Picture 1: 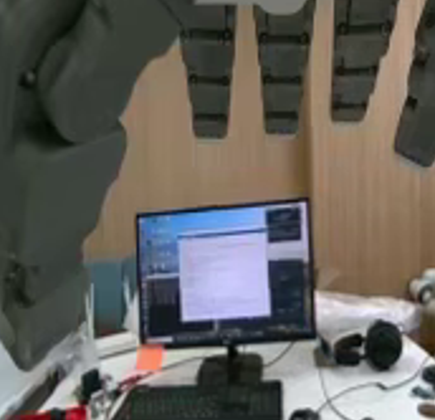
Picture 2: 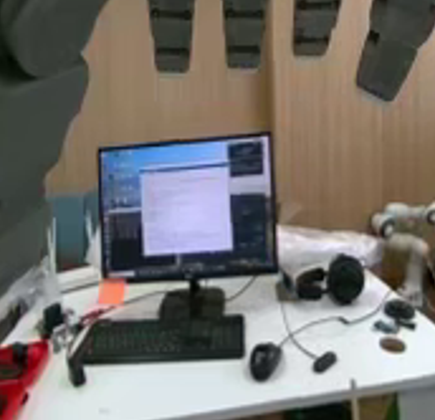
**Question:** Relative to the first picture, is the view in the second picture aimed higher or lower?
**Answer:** Lower.

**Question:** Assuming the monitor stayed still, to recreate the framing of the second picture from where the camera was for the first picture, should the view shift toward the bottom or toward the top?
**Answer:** Toward the bottom.

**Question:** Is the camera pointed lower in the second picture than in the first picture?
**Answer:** Yes.

